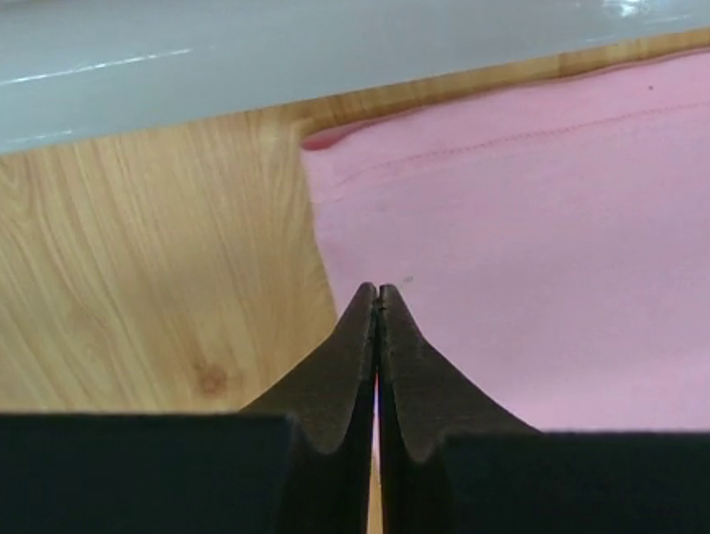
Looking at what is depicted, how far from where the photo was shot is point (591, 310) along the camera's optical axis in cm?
24.6

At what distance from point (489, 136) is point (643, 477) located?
0.583 ft

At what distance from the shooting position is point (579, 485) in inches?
1.26

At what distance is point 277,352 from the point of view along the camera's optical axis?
235 mm

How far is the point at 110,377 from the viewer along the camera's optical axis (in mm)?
230

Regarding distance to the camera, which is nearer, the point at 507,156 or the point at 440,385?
the point at 440,385

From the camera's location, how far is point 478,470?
0.107 feet

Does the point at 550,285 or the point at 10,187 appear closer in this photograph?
the point at 10,187

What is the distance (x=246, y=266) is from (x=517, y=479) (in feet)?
0.612

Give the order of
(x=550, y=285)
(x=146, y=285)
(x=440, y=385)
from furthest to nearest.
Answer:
(x=550, y=285), (x=146, y=285), (x=440, y=385)

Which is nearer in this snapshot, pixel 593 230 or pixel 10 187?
pixel 10 187

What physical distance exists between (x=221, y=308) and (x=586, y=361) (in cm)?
14.8

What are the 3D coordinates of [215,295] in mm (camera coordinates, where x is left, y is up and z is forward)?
(47, -9, 218)

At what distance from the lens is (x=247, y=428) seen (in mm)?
35

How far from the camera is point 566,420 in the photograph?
27.9 centimetres

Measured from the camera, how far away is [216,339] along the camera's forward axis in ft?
0.747

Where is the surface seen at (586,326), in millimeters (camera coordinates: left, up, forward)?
(-92, -23, 250)

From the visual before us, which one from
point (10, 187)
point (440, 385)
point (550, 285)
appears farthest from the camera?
point (550, 285)

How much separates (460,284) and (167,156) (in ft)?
0.358

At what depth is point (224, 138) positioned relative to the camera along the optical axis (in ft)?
0.617

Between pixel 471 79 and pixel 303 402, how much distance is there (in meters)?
0.134

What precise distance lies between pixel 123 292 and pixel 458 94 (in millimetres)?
125

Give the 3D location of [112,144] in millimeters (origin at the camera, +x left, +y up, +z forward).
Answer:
(70, 35, 185)
